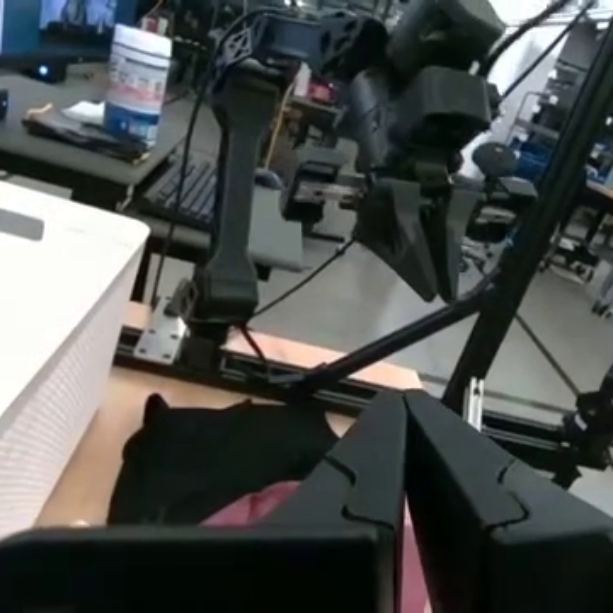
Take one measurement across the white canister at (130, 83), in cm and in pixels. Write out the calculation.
Real size: about 10.4 cm
Edges: (109, 80), (164, 89)
Size in the image = sqrt((164 - 109)^2 + (89 - 80)^2) = 56 px
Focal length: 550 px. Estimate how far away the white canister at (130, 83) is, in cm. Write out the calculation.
Distance = focal length * real size / size in the image = 550 * 10.4 / 56 = 102.1 cm
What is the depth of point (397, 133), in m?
0.377
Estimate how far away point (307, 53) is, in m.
0.526
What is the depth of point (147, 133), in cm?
109.9
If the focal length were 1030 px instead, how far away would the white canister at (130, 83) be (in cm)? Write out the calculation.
Distance = focal length * real size / size in the image = 1030 * 10.4 / 56 = 191.3 cm
